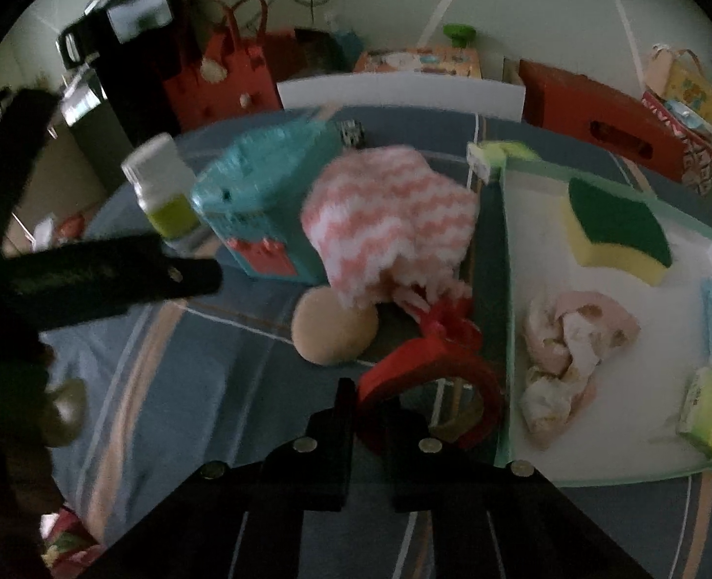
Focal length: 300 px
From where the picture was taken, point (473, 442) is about 11.3 cm away.
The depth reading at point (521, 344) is 14.0 cm.
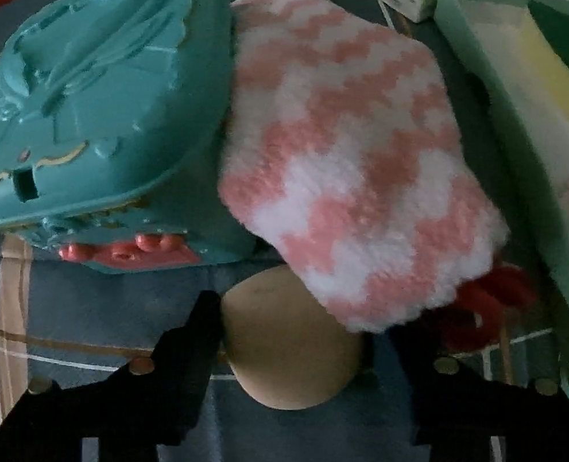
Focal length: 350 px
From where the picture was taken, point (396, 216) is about 6.2 cm away.
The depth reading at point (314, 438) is 10.5 cm.
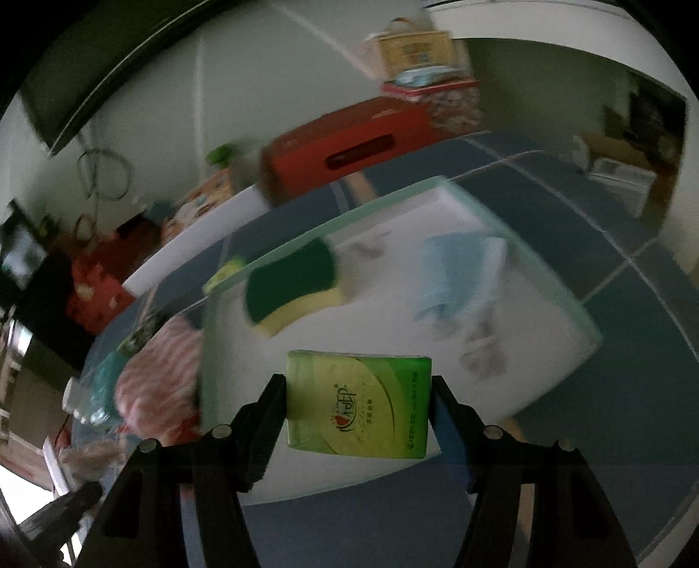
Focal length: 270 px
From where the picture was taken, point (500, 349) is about 16.8 cm away.
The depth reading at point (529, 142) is 30.0 cm.
